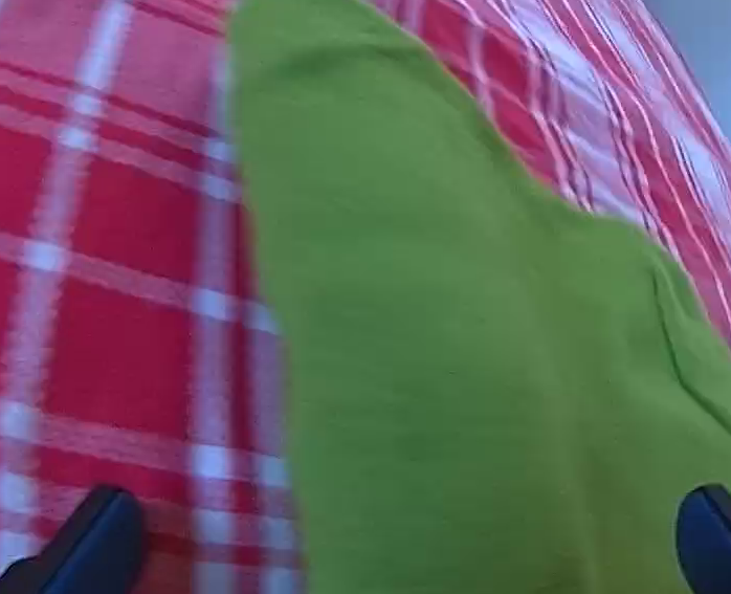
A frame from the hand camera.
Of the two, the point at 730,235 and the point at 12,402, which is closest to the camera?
The point at 12,402

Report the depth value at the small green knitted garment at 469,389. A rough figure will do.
4 inches

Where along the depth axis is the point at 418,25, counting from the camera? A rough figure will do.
11 inches

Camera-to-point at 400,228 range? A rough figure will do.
5 inches

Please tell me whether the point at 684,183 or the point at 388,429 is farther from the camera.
The point at 684,183

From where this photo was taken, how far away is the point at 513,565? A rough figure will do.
3 inches

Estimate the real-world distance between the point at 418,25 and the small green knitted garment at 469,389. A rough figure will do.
9 inches

